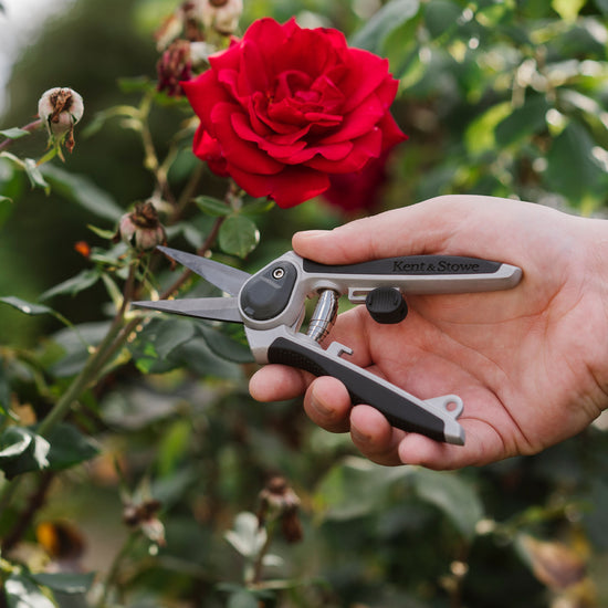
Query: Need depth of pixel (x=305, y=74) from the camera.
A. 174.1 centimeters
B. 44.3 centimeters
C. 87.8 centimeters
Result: B. 44.3 centimeters
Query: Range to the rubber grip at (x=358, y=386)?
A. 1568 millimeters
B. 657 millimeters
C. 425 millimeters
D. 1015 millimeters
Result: C. 425 millimeters
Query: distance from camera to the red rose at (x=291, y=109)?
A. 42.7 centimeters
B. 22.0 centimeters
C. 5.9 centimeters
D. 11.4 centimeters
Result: A. 42.7 centimeters
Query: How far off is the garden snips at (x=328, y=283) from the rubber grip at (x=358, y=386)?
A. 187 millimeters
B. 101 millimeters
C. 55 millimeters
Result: C. 55 millimeters
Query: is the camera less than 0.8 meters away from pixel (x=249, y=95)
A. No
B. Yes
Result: B. Yes
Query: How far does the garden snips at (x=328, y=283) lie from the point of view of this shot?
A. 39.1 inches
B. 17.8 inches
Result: B. 17.8 inches
